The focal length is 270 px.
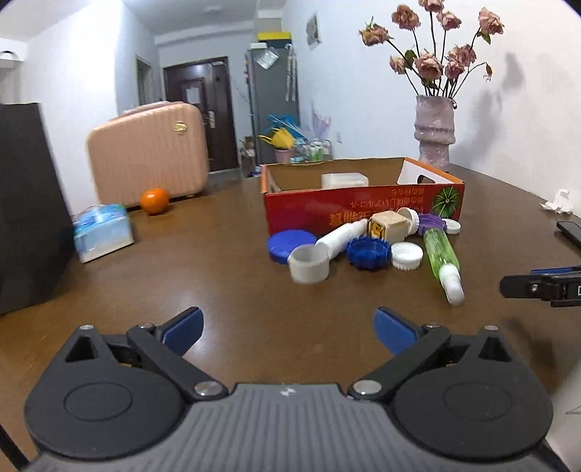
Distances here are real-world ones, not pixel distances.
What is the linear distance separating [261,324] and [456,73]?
754 millimetres

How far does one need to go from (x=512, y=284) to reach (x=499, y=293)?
7.8 cm

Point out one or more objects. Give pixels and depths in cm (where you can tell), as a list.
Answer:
- black bag (25, 203)
- white tube (341, 236): 32.1 cm
- white block (344, 180)
- tissue pack (102, 232): 36.9 cm
- beige cube (387, 225): 33.0 cm
- red cardboard box (363, 209): 36.7 cm

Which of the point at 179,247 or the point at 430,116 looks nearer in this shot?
the point at 179,247

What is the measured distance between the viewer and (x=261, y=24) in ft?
9.219

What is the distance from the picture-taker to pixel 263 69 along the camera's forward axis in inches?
102.94

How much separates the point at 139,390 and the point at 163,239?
0.410 m

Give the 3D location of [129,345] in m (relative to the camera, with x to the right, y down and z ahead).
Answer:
(-0.056, 0.036, 0.078)

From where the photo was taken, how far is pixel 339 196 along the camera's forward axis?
35.5 cm

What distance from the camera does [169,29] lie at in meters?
2.965

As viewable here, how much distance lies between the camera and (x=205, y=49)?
3.608m

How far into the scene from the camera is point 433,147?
0.687 m

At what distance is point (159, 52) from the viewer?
3.419m

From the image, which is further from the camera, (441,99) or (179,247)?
(441,99)

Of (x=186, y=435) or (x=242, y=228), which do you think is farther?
(x=242, y=228)

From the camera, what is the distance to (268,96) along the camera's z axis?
2776 millimetres

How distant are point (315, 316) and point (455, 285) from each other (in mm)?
137

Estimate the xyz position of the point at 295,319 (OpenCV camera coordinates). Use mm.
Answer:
(5, 69, 237)
